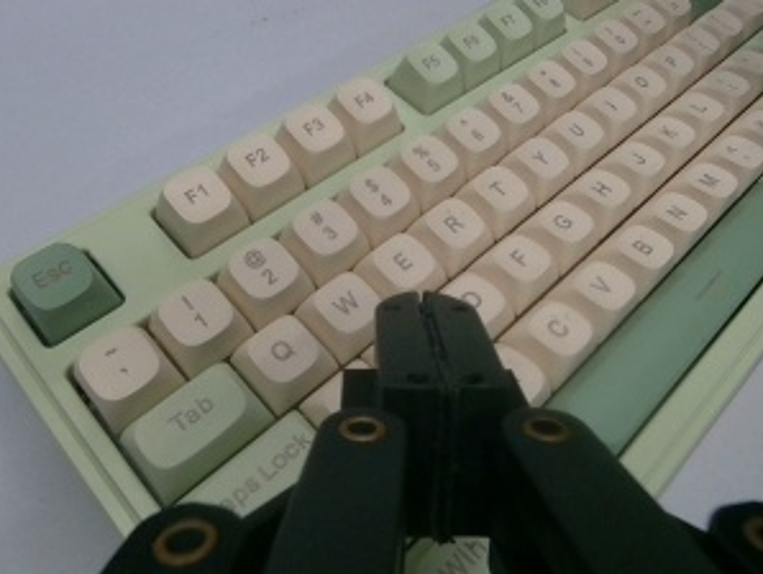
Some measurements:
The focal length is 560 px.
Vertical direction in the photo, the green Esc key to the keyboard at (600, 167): up.
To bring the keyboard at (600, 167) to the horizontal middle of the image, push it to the left.
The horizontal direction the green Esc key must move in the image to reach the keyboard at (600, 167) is right.
